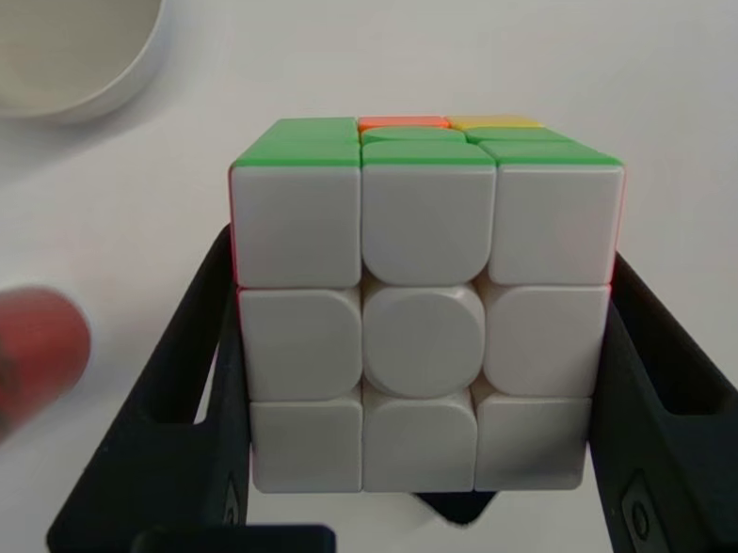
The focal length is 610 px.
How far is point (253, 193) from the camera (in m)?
0.091
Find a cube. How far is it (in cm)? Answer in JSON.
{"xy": [300, 323], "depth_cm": 9.9}
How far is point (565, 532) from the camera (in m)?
0.340
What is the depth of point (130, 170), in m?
0.295
